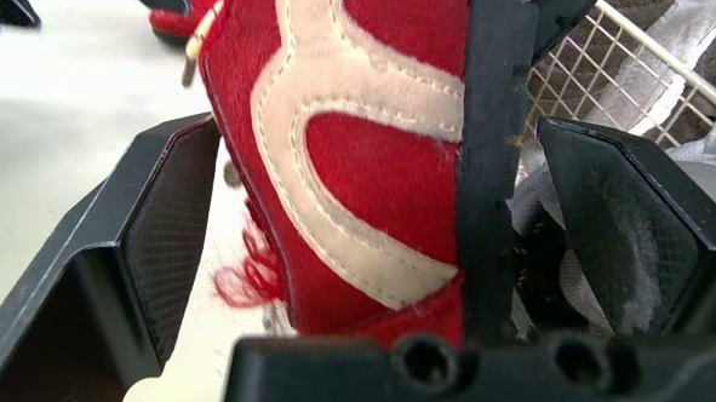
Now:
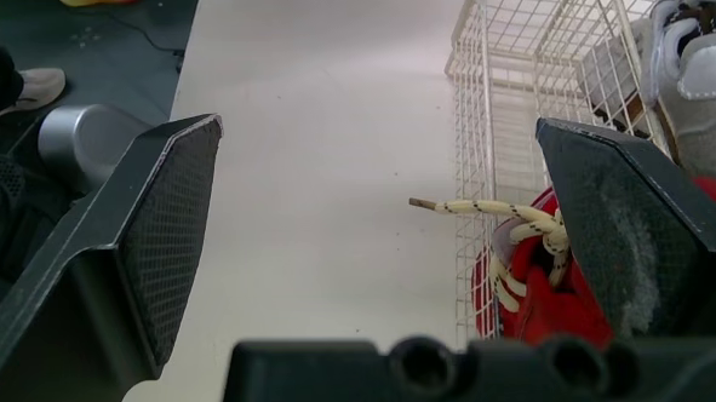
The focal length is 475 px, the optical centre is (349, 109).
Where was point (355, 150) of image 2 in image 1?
hidden
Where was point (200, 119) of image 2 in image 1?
on the gripper
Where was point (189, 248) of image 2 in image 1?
on the gripper
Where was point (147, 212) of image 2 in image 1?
on the gripper
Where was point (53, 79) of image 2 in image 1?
out of view
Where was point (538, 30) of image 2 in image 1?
hidden
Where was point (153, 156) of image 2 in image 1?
on the gripper
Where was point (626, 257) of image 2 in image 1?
on the gripper
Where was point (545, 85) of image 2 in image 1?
hidden
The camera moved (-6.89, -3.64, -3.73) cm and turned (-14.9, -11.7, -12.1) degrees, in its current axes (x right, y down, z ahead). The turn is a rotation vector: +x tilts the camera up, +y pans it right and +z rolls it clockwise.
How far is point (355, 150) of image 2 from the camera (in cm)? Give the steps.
Match in image 1: hidden, so can't triangulate
Depth by eye ≈ 34.2 cm
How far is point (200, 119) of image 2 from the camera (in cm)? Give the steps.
Match in image 1: it moves with the camera, so can't triangulate
Depth by eye ≈ 9.5 cm
